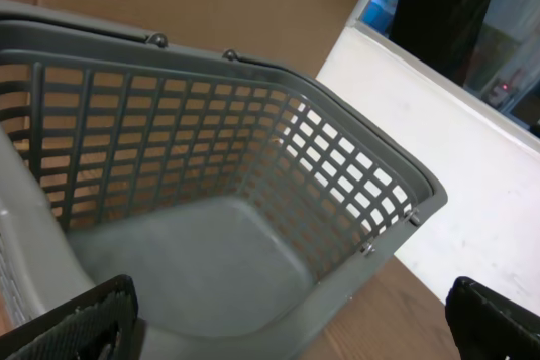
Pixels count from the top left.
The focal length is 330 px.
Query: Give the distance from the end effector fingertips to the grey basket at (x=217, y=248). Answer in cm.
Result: 41 centimetres
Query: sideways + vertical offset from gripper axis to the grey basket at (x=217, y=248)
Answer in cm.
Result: 11 centimetres to the left, 23 centimetres down
